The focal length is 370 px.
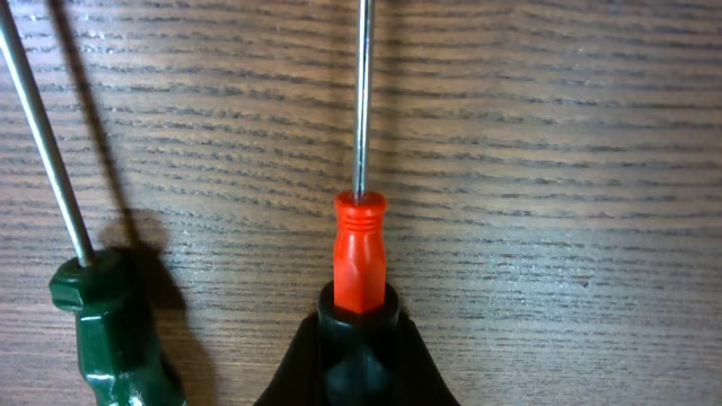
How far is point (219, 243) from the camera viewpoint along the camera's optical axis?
0.282ft

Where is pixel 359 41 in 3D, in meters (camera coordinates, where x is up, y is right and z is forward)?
(0.029, 0.000, 0.067)

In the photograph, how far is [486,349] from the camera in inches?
3.96

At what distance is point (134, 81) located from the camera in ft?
0.233

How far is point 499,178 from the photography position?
0.263ft

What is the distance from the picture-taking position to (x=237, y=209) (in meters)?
0.083

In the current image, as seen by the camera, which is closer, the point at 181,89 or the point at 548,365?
the point at 181,89

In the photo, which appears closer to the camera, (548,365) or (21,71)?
(21,71)

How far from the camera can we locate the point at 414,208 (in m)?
0.083

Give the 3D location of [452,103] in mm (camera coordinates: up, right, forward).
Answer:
(20, 19, 73)

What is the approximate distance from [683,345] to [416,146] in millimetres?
96

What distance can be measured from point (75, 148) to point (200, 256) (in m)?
0.035

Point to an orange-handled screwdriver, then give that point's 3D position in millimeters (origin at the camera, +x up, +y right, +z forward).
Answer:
(360, 254), at (-10, 1, 71)

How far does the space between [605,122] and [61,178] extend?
111 millimetres

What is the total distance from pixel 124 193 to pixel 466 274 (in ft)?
0.268

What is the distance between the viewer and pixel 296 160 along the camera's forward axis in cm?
7.8

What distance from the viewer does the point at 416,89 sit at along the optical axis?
7.2 cm
